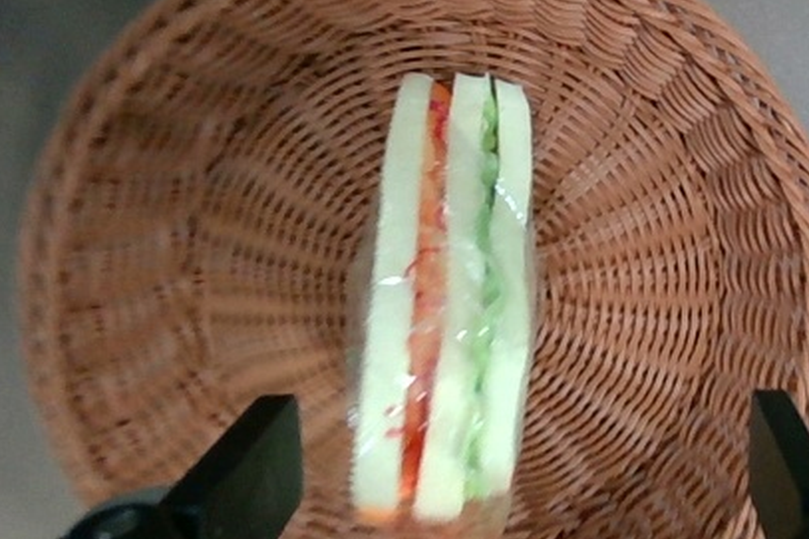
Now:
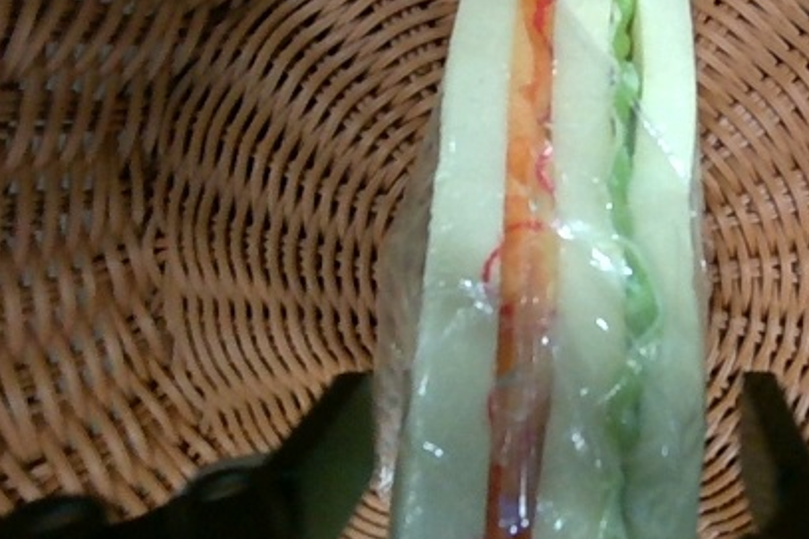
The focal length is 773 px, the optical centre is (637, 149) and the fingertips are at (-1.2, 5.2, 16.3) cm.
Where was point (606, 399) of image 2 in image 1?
[471, 340]
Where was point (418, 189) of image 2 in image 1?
[369, 233]
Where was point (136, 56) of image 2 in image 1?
[186, 156]
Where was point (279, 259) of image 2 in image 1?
[279, 284]
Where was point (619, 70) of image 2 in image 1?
[485, 159]
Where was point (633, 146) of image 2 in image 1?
[492, 204]
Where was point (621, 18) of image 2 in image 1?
[488, 127]
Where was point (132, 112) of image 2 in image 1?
[182, 191]
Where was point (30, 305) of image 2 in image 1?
[119, 319]
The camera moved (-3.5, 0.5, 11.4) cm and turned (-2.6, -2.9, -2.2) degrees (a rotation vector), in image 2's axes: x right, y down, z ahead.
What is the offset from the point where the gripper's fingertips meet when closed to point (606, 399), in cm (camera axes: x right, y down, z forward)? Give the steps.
Same point in image 1: (471, 340)
Lens distortion: small
Without the rotation = (471, 340) rotated by (2.6, 2.9, 2.2) degrees = (507, 296)
Disparity in y = 296 − 399 = -103 px
Pixels from centre = 296 − 149 = 147 px
Depth = (focal length × move down − pixels from centre × move ahead) / disparity = (773 × 0.5 − 147 × 11.4) / (-103) = (386.5 − 1675.8) / (-103) = -1289.3 / (-103) = 12.5 cm
Right of the camera = (x − centre x) × depth / focal length = (606 − 637) × 12.5 / 773 = -0.5 cm
Down from the camera = (y − centre y) × depth / focal length = (399 − 149) × 12.5 / 773 = 4.0 cm
From the fingertips = (right, down, depth) − fingertips = (-0.5, 4.0, 12.5) − (-1.2, 5.2, 16.3) = (0.7, -1.2, -3.8) cm
Between the fingers? maybe
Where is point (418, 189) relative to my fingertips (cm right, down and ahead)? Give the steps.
Same point in image 1: (369, 233)
Lens distortion: small
Without the rotation = (369, 233) rotated by (2.6, 2.9, 2.2) degrees = (411, 187)
Disparity in x = 411 − 418 = -7 px, too small to triangulate
Estimated depth ≈ 16.6 cm
Right of the camera = (x − centre x) × depth / focal length = (418 − 637) × 16.6 / 773 = -4.7 cm
Down from the camera = (y − centre y) × depth / focal length = (189 − 149) × 16.6 / 773 = 0.9 cm
From the fingertips = (right, down, depth) − fingertips = (-4.7, 0.9, 16.6) − (-1.2, 5.2, 16.3) = (-3.5, -4.3, 0.3) cm
Between the fingers? no
